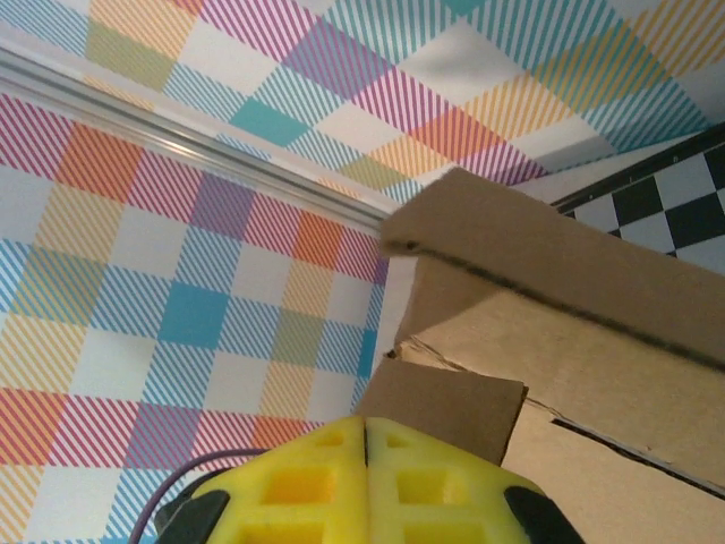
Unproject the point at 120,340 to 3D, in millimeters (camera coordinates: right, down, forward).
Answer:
(-323, 92, 604)

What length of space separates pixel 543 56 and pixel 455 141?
0.552 ft

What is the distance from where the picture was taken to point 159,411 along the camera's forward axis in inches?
24.56

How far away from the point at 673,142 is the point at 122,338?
0.684 meters

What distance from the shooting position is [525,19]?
356 millimetres

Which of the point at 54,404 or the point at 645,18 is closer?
the point at 645,18

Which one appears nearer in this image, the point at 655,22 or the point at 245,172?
the point at 655,22

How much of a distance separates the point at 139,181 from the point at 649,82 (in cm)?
62.0

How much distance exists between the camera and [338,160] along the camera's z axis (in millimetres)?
663

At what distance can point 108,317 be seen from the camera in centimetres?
59.8

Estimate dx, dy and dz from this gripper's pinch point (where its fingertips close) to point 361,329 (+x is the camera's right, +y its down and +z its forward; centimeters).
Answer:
(0.7, 6.8, 73.4)

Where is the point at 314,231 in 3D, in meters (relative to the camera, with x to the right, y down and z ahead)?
(-0.075, -0.073, 0.785)

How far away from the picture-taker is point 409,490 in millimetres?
71

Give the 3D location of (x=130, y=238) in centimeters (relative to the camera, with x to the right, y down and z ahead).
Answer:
(-31.7, -4.9, 62.1)

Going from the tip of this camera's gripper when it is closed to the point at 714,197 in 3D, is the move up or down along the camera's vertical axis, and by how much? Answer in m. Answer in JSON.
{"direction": "up", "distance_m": 0.098}

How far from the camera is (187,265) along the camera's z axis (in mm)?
661

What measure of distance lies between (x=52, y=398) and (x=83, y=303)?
0.405 ft

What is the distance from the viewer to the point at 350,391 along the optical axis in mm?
801

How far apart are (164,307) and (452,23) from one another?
0.516m

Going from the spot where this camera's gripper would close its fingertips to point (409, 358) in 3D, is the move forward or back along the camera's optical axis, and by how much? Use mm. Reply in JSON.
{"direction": "forward", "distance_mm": 38}

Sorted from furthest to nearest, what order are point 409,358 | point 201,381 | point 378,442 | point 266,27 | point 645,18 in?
point 201,381
point 266,27
point 645,18
point 409,358
point 378,442

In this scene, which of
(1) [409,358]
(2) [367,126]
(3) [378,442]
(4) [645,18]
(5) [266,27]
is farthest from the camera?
(2) [367,126]

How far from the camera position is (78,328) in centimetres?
57.8

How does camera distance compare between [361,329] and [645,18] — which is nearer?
[645,18]

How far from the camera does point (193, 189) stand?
67.2cm

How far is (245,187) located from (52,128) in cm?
26.5

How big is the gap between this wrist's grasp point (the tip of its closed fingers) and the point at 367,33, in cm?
40.1
